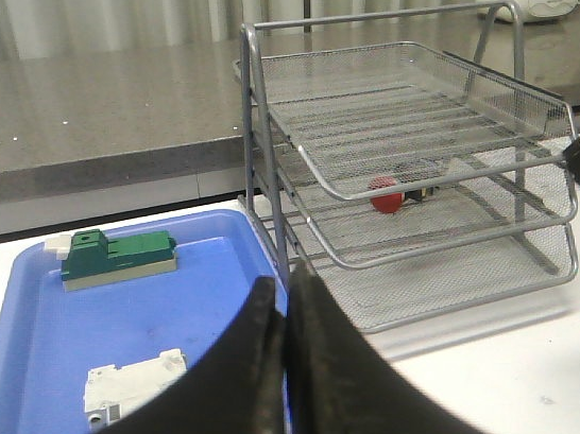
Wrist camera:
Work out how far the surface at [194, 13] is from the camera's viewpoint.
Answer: 125.7 centimetres
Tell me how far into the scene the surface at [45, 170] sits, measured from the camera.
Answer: 64.2 centimetres
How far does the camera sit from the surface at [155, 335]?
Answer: 50.6 centimetres
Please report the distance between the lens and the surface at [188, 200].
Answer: 72.9 centimetres
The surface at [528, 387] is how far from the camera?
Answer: 43.9 centimetres
